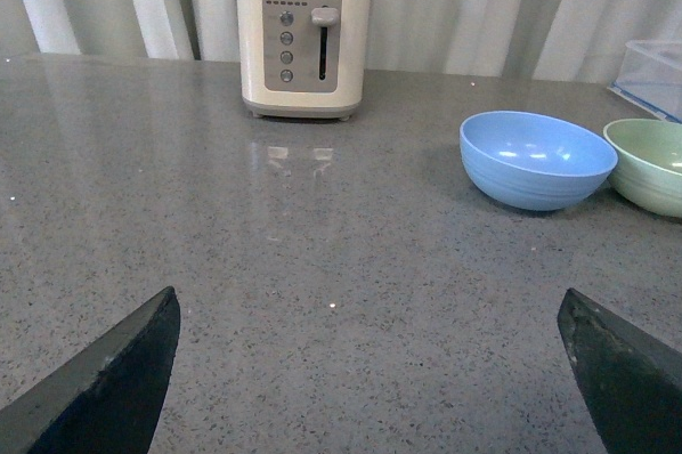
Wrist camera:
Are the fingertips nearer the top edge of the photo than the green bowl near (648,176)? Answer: no
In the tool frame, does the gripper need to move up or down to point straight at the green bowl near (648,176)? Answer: down
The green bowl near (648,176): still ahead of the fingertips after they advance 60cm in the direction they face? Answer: no
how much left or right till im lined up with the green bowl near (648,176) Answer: right 27.0cm
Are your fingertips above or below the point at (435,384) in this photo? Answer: above
